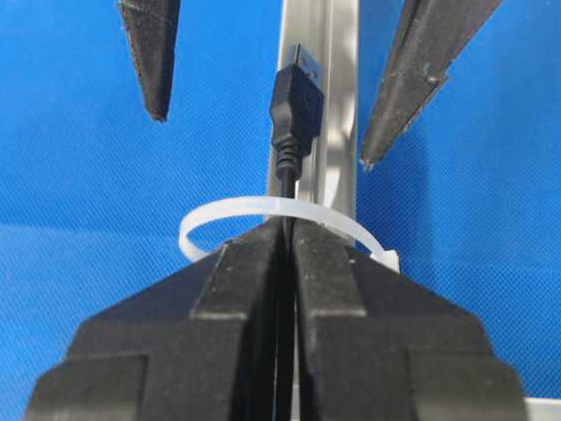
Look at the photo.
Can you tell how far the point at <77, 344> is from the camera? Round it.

8 cm.

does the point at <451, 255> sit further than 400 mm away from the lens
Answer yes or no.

No.

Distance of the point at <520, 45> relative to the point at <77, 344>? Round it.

26 cm.

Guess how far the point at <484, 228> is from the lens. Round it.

24 cm.

